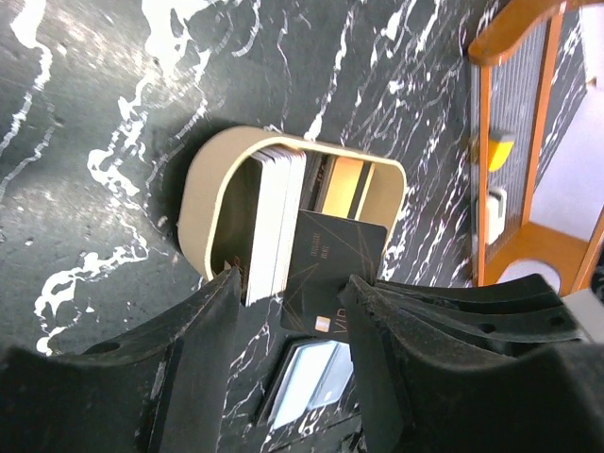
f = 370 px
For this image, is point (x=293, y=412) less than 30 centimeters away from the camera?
No.
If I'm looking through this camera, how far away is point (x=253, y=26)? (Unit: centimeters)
21.2
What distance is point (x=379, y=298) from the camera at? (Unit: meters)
0.108
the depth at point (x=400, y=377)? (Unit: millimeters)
67
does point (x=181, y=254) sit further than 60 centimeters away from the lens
No.
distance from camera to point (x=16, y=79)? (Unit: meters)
0.151
